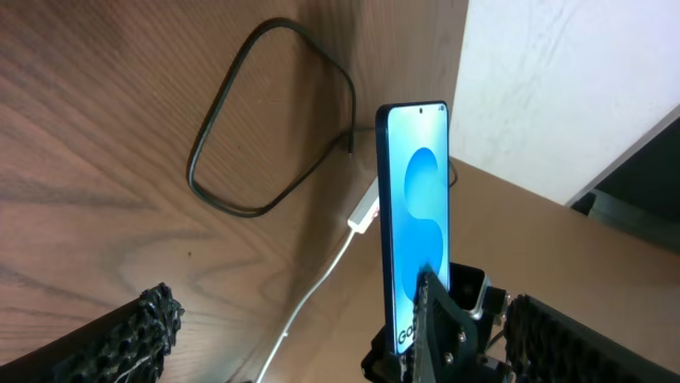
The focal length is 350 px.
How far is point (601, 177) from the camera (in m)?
0.76
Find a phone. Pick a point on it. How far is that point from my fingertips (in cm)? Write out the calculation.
Where the fingertips would meet: at (338, 314), depth ≈ 9.5 cm
Phone: at (411, 123), depth ≈ 20.2 cm
Forward = object depth − fingertip depth = 20.2 − 9.5 = 10.7 cm
Right of the fingertips ≈ 4.2 cm
Down from the fingertips ≈ -7.4 cm
Total distance = √(forward² + right² + down²) = √(10.7² + 4.2² + (-7.4)²) = 13.7 cm
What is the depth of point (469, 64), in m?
0.70
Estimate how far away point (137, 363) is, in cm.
8.0
